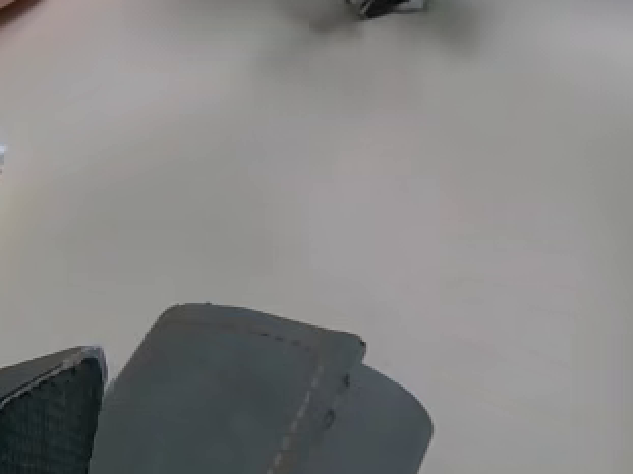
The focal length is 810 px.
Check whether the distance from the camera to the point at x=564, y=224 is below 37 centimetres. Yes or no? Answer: Yes.
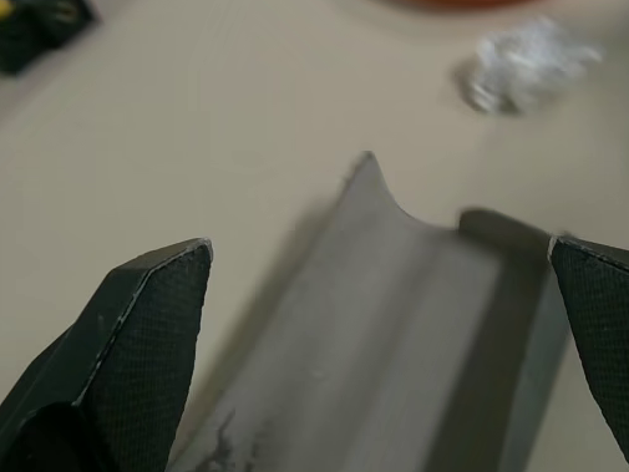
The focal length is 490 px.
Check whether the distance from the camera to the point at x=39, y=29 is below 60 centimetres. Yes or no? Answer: Yes.
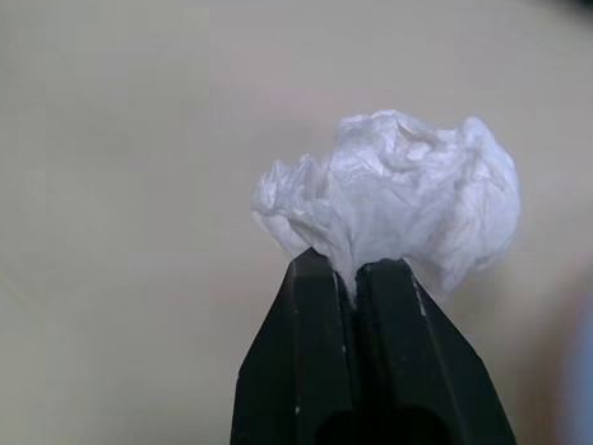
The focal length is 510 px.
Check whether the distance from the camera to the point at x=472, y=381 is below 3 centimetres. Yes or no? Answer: No.
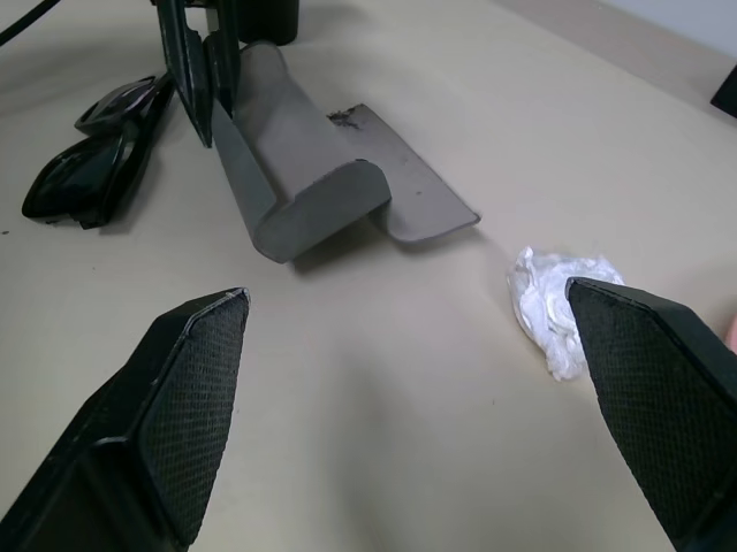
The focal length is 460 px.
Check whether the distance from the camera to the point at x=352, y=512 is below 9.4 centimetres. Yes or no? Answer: No.
